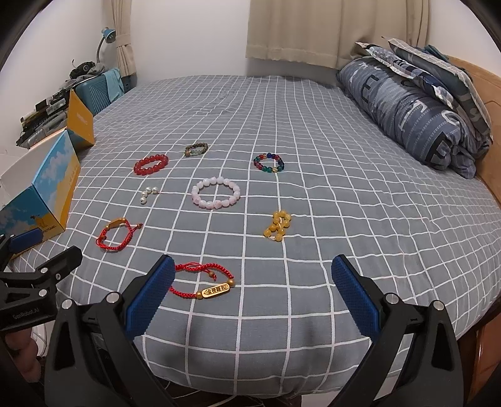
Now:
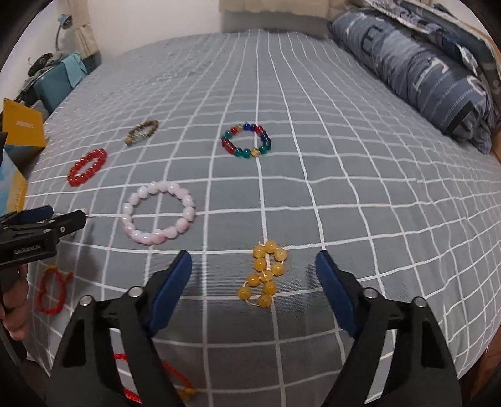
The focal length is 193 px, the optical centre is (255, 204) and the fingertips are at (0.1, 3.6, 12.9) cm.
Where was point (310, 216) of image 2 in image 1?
[305, 202]
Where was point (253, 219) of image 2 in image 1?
[273, 201]
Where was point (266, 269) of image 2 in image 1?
[279, 222]
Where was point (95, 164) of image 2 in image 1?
[160, 163]
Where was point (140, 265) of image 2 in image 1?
[204, 219]
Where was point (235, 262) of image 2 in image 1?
[262, 220]
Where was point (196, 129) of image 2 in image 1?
[236, 153]
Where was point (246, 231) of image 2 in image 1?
[269, 206]
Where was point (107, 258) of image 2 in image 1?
[177, 215]
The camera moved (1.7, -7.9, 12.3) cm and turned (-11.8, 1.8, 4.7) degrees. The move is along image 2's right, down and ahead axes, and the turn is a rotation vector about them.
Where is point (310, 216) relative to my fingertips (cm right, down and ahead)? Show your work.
Match in image 1: (305, 202)
Lens distortion: small
Without the rotation = (305, 202) rotated by (11.8, -1.8, -4.7) degrees = (298, 158)
Shift in y = 158 - 216 = -58 px
Pixels from centre = 158 - 204 = -46 px
Depth = (focal length * move down - pixels from centre * move ahead) / shift = (193 * (-7.9) - (-46) * 12.3) / (-58) = (-1524.7 - (-565.8)) / (-58) = -958.9 / (-58) = 16.5 cm
Right of the camera = (x - centre x) * depth / focal length = (310 - 255) * 16.5 / 193 = 4.7 cm
Down from the camera = (y - centre y) * depth / focal length = (216 - 204) * 16.5 / 193 = 1.0 cm
Offset = (right, down, depth) - fingertips = (4.7, 1.0, 16.5) - (0.1, 3.6, 12.9) = (4.6, -2.6, 3.6) cm
Between the fingers? no
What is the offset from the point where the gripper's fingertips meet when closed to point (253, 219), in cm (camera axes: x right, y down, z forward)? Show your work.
Match in image 1: (273, 201)
Lens distortion: small
Without the rotation = (273, 201) rotated by (11.8, -1.8, -4.7) degrees = (265, 159)
Shift in y = 159 - 219 = -60 px
Pixels from centre = 159 - 204 = -45 px
Depth = (focal length * move down - pixels from centre * move ahead) / shift = (193 * (-7.9) - (-45) * 12.3) / (-60) = (-1524.7 - (-553.5)) / (-60) = -971.2 / (-60) = 16.2 cm
Right of the camera = (x - centre x) * depth / focal length = (253 - 255) * 16.2 / 193 = -0.2 cm
Down from the camera = (y - centre y) * depth / focal length = (219 - 204) * 16.2 / 193 = 1.3 cm
Offset = (right, down, depth) - fingertips = (-0.2, 1.3, 16.2) - (0.1, 3.6, 12.9) = (-0.3, -2.3, 3.3) cm
Between the fingers? no
